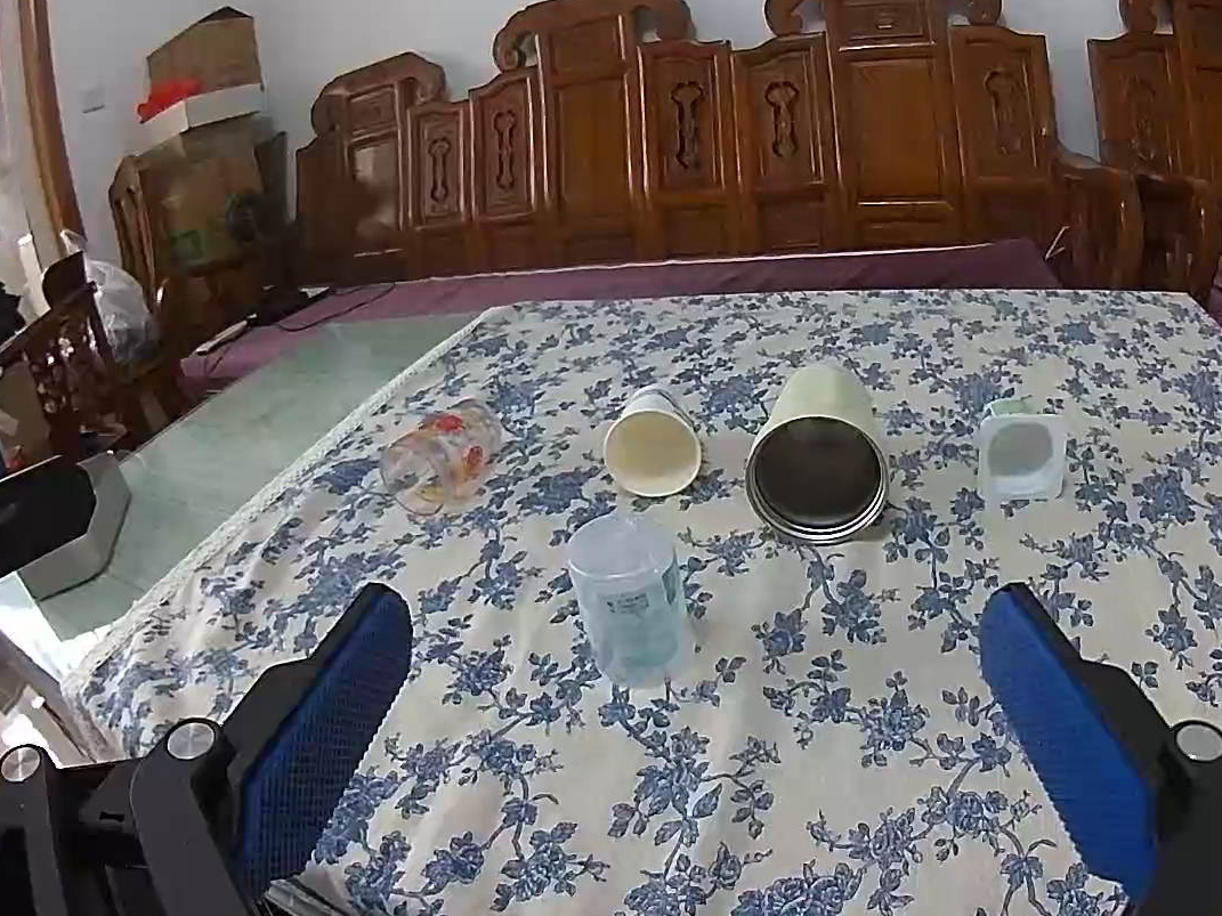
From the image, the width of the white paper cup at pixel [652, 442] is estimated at 73 mm.
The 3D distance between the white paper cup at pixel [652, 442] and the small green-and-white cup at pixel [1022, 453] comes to 269 mm.
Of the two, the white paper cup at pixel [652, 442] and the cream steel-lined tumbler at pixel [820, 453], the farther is the white paper cup.
